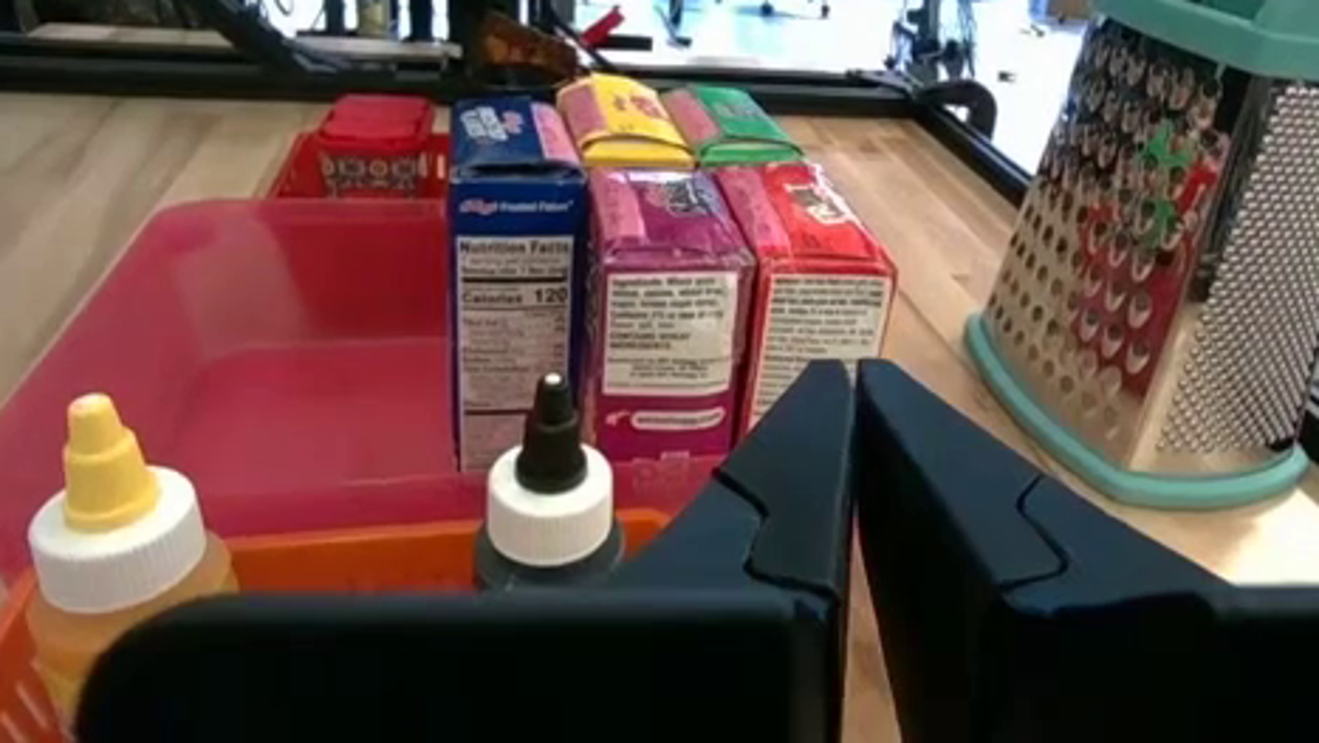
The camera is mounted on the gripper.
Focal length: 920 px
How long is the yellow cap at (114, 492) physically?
Estimated 2.3 cm.
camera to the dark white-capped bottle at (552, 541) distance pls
19.5 cm, roughly.
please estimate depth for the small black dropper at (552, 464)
It's about 19.5 cm away.
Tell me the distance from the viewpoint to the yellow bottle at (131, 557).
Around 16.2 cm.
